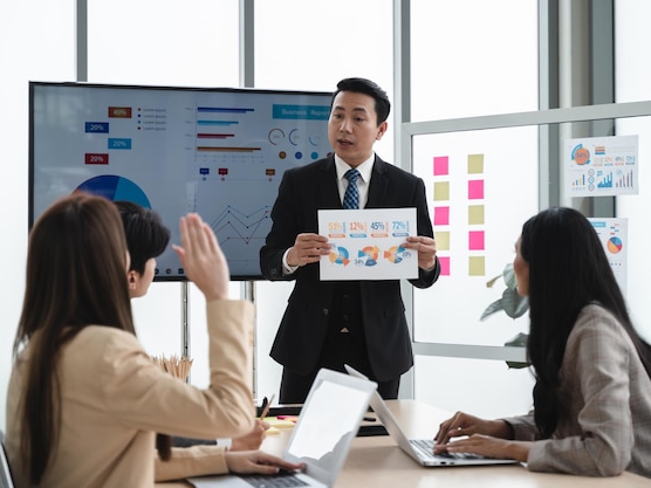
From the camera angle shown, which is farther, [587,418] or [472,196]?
[472,196]

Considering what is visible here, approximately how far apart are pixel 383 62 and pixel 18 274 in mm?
2226

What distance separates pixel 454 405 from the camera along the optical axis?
15.9ft

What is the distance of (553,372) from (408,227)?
0.99 metres

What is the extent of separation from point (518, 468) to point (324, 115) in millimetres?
2613

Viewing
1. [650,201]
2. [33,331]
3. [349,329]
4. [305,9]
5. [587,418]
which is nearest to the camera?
[33,331]

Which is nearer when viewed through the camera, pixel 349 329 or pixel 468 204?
pixel 349 329

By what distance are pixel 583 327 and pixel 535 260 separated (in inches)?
8.4

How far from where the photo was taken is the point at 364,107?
3.30m

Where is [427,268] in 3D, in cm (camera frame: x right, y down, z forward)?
(36, 9, 316)

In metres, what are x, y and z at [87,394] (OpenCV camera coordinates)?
(-0.41, 0.26, 1.55)

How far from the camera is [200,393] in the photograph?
5.19 ft

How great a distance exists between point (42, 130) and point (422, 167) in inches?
72.0

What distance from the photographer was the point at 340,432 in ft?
6.05

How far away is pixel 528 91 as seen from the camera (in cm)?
520

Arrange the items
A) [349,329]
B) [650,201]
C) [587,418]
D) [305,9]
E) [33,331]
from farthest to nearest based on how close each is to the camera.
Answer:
[305,9] > [650,201] > [349,329] > [587,418] > [33,331]

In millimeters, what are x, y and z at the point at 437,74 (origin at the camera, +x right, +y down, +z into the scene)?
(628, -954, 5096)

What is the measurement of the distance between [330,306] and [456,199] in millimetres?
1552

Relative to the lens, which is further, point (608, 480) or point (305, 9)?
point (305, 9)

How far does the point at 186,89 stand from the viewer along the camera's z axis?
4.15m

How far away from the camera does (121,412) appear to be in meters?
1.54

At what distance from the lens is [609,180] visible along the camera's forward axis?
413 cm

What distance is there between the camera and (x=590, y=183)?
13.7 ft
